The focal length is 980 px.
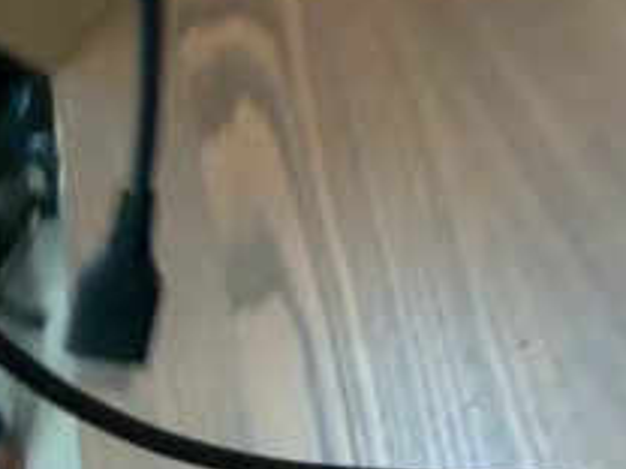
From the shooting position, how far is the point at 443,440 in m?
0.37

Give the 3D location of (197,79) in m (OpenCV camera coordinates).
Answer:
(-0.070, -0.094, 0.593)

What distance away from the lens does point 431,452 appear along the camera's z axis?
0.37 m

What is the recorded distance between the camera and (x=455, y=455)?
36.0 cm

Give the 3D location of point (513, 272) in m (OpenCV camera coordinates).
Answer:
(0.075, 0.014, 0.368)

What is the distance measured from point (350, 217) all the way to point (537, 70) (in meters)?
0.11

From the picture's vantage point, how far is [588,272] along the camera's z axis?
34.2cm

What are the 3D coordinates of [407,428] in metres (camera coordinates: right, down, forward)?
(0.037, 0.076, 0.382)

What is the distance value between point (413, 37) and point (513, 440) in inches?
7.84

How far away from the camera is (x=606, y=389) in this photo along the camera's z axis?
32.3cm

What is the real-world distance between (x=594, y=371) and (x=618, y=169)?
0.07m

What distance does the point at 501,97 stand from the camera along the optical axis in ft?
1.31

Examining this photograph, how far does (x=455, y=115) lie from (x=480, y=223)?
0.06 m

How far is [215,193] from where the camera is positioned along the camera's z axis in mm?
538

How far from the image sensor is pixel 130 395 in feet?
1.76

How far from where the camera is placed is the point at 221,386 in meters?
0.48

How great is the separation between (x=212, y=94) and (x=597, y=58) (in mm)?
264
